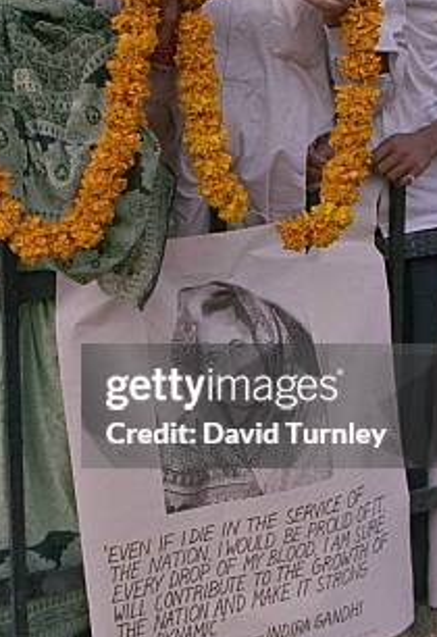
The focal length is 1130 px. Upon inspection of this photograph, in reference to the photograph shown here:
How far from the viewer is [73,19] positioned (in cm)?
204

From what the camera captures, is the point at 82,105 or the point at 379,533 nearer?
the point at 82,105

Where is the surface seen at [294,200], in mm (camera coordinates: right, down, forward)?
(153, -237, 2266)

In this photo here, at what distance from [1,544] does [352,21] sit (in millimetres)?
1254

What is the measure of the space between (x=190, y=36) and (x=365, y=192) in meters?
0.50

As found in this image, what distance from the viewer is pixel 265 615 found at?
94.4 inches

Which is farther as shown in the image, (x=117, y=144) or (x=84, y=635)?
(x=84, y=635)

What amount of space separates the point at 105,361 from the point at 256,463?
37 cm

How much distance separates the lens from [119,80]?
201 centimetres

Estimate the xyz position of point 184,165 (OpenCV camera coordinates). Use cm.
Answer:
(-7, -30, 223)

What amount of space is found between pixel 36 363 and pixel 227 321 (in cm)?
40

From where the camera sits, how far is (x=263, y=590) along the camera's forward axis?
2.38 m

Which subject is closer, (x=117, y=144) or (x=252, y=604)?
(x=117, y=144)

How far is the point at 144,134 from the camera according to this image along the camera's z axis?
6.78 feet

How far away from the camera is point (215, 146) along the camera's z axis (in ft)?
6.92

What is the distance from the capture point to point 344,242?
231 centimetres

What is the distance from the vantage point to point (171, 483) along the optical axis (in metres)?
2.28

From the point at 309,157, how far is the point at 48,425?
76 cm

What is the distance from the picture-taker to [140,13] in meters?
2.00

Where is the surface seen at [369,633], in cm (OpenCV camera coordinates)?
(32, 67, 250)

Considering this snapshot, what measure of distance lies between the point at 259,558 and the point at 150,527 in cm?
24
